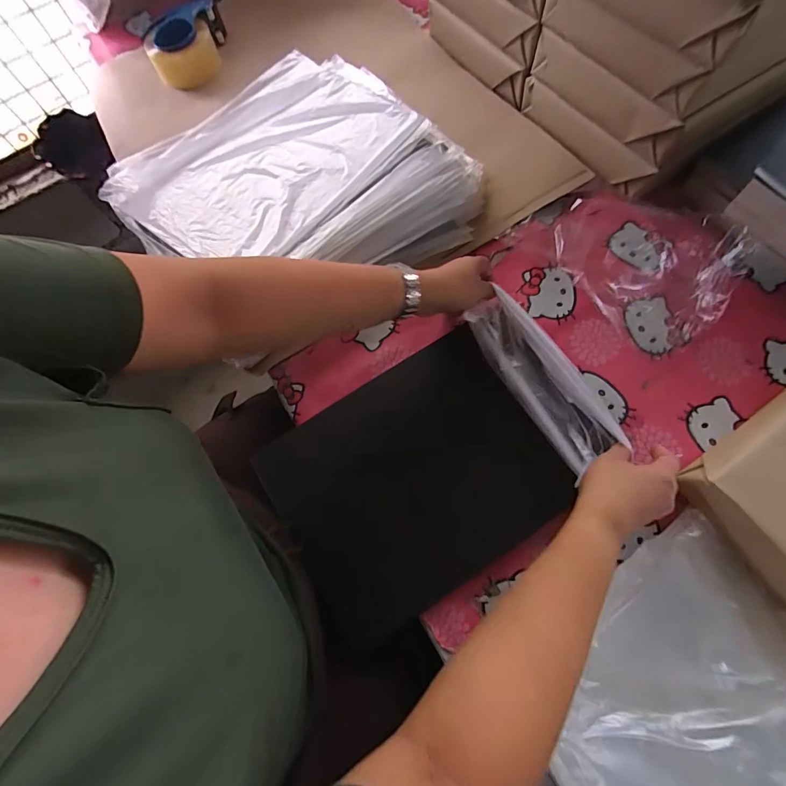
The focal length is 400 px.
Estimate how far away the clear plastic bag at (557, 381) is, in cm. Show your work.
Edge pixels: (484, 302), (602, 453)
Real size ≈ 22.0 cm
Size in pixels = √((602 - 484)² + (453 - 302)²) = 192 px
Depth = focal length · real size / size in pixels = 400 · 22.0 / 192 = 45.8 cm
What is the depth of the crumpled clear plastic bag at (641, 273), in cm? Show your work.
Edge pixels: (526, 221), (714, 323)
Real size ≈ 28.7 cm
Size in pixels = √((714 - 526)² + (323 - 221)²) = 214 px
Depth = focal length · real size / size in pixels = 400 · 28.7 / 214 = 53.6 cm
